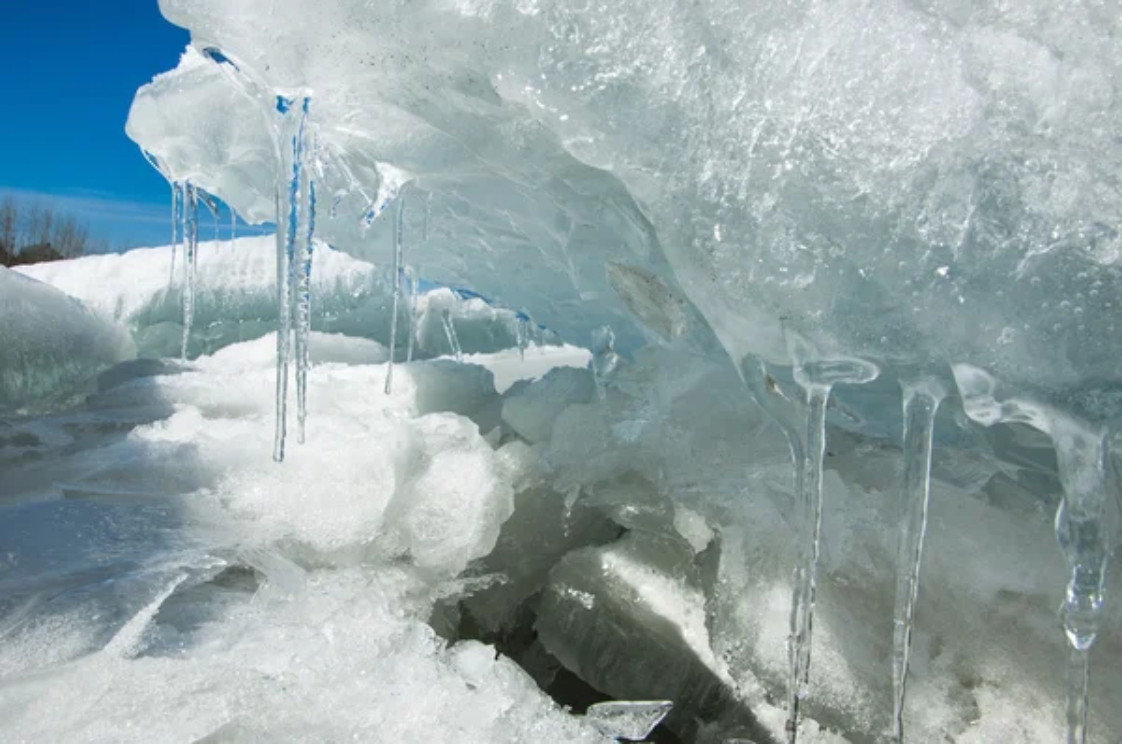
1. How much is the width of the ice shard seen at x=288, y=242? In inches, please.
0.6 in
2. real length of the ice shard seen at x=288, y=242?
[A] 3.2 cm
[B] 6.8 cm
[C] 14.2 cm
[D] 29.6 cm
[D] 29.6 cm
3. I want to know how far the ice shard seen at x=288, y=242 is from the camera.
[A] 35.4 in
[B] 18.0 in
[A] 35.4 in
